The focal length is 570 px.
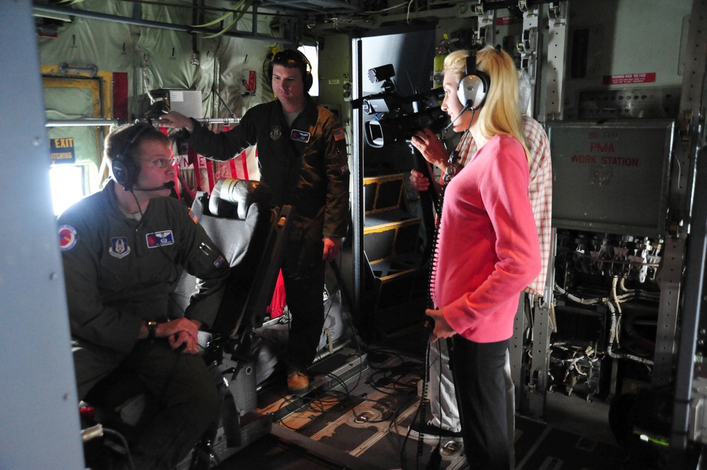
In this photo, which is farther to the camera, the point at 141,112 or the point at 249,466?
the point at 141,112

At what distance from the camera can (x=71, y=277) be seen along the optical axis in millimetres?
2104

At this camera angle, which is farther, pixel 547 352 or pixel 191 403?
pixel 547 352

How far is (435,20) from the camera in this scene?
3803 millimetres

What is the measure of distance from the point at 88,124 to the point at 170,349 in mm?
1687

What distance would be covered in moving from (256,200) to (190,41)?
1.87 meters

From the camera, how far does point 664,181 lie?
2.74 m

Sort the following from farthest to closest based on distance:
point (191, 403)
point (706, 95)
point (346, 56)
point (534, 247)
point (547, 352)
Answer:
1. point (346, 56)
2. point (547, 352)
3. point (706, 95)
4. point (191, 403)
5. point (534, 247)

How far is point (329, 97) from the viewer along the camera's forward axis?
467 cm

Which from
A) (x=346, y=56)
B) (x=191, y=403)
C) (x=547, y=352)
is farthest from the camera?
(x=346, y=56)

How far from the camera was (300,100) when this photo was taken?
3.38m

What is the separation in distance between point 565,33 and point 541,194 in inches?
44.6

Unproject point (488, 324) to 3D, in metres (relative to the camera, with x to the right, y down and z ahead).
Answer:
(0.44, 0.29, 1.87)

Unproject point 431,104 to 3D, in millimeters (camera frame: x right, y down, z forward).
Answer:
(346, -576, 2514)

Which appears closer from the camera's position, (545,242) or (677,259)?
(545,242)

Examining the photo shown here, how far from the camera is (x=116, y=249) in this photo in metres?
2.25

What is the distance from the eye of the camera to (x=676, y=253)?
9.07ft

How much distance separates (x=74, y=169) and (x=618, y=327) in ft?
10.7

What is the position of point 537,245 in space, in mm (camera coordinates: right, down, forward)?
(566, 33, 1747)

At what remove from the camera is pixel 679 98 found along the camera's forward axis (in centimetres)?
279

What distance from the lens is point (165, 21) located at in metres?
3.70

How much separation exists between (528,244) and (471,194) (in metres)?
0.24

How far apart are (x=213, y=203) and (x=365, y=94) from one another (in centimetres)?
223
